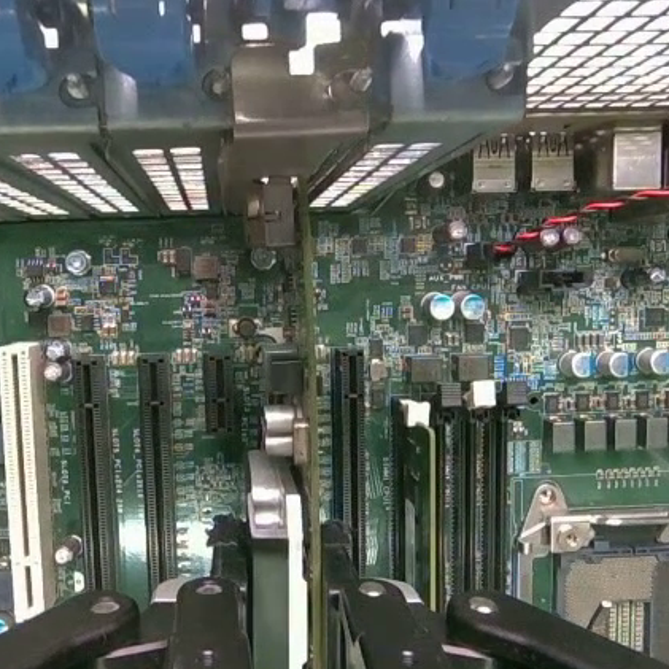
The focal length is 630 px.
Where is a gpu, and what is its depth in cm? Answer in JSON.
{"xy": [277, 502], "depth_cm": 13.7}
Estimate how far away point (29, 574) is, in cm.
19.3
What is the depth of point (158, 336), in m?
0.201
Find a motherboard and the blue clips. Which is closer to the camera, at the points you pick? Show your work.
Motherboard: at (153, 297), depth ~ 20.0 cm
Blue clips: at (137, 11), depth ~ 7.6 cm
Compare the depths: 7.6 < 20.0
Closer: blue clips
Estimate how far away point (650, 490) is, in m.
0.209
